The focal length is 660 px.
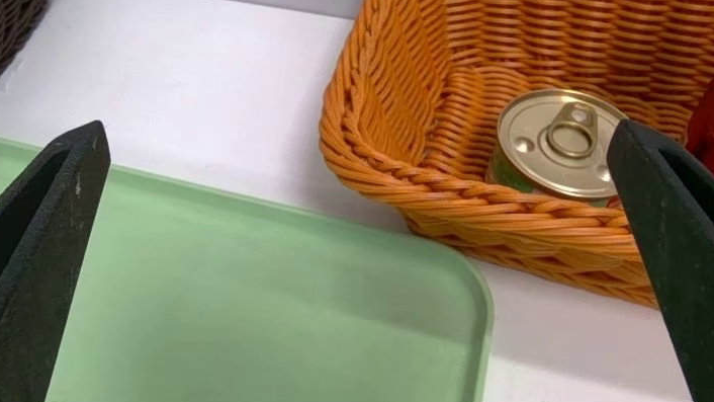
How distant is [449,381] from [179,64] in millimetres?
251

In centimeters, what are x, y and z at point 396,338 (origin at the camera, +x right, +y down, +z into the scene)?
(1.6, 5.9, 29.0)

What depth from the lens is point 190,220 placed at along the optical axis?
0.325m

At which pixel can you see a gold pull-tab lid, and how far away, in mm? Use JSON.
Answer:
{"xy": [555, 145], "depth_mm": 301}

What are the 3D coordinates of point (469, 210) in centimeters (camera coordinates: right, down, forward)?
(3.8, 0.3, 23.1)

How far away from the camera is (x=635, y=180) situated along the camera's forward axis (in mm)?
119

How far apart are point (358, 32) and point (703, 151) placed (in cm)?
15.3

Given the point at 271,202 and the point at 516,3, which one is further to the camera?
the point at 516,3

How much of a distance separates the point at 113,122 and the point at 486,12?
0.727 feet

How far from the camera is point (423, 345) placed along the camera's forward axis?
0.288m

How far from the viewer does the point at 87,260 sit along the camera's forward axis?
309 millimetres

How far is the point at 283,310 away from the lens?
29.6cm

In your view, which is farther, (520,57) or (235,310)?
(520,57)

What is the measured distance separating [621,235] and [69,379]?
22.4 centimetres

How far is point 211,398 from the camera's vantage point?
27.1 centimetres

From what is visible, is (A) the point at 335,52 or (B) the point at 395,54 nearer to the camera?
(B) the point at 395,54

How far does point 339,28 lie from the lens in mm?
422

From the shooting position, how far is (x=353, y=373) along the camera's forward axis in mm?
280
